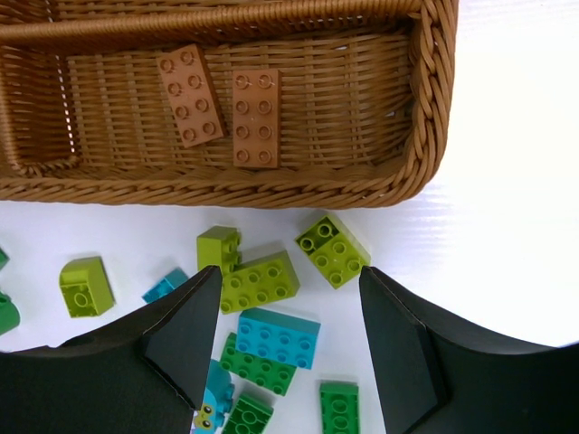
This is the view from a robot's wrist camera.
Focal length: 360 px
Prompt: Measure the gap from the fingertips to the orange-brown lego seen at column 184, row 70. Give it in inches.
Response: 6.7

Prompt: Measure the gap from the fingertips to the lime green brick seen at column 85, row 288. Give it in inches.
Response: 9.5

